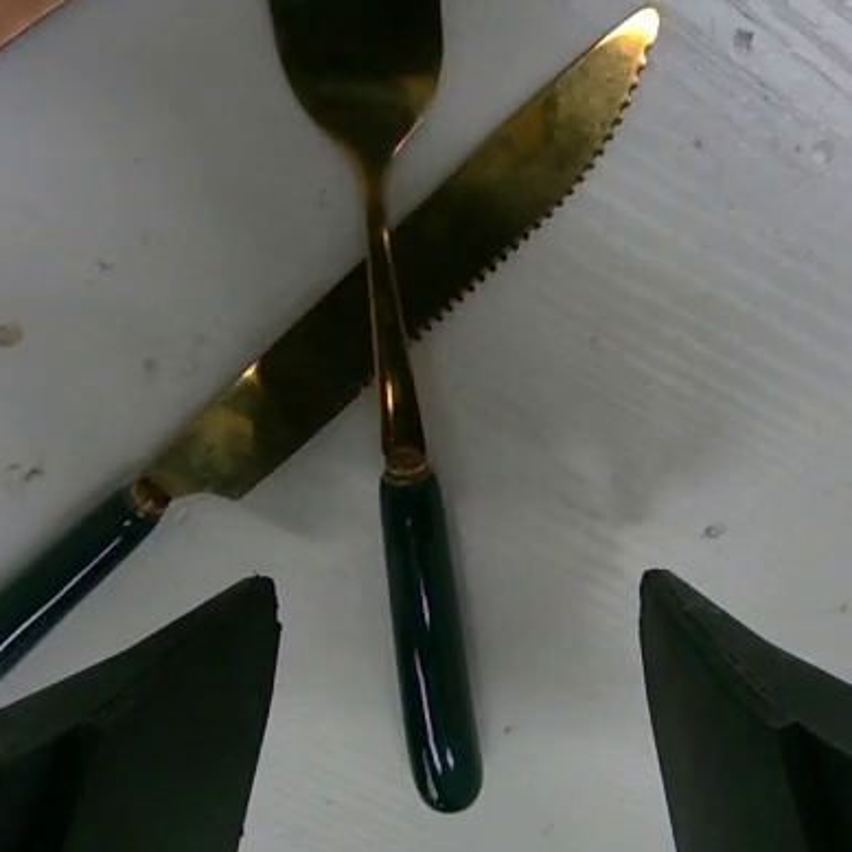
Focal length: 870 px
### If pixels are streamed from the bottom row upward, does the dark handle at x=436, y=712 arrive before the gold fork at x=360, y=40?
yes

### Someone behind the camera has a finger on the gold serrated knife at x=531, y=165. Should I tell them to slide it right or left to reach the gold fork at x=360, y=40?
left

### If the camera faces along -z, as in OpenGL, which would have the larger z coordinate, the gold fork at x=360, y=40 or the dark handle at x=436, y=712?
the gold fork

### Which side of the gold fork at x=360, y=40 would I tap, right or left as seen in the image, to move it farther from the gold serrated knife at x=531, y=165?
right

